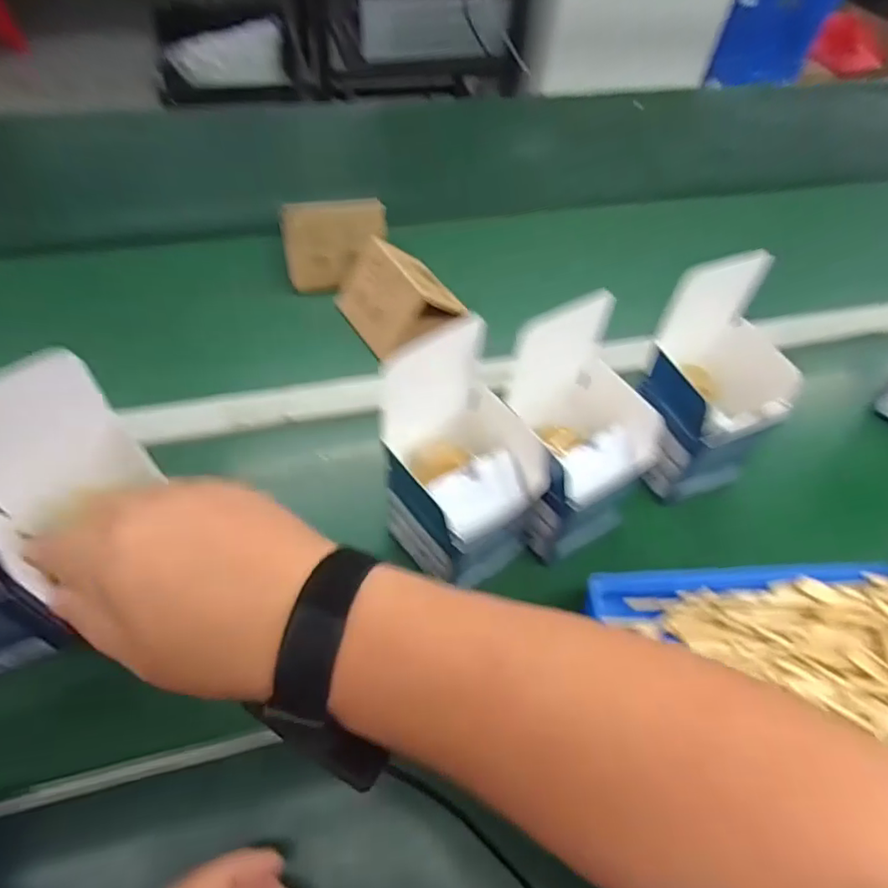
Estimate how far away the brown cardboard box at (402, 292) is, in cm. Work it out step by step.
Endpoints: (367, 241), (446, 323)
Physical size ~ 11.5 cm
Size in the image = sqrt((446 - 367)**2 + (323 - 241)**2) = 114 px
Focal length ~ 580 px
Distance from the camera = focal length * physical size / size in the image = 580 * 11.5 / 114 = 58.5 cm
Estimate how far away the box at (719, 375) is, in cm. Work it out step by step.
Endpoints: (711, 261), (723, 486)
Physical size ~ 18.2 cm
Size in the image = sqrt((723 - 711)**2 + (486 - 261)**2) = 225 px
Distance from the camera = focal length * physical size / size in the image = 580 * 18.2 / 225 = 46.9 cm
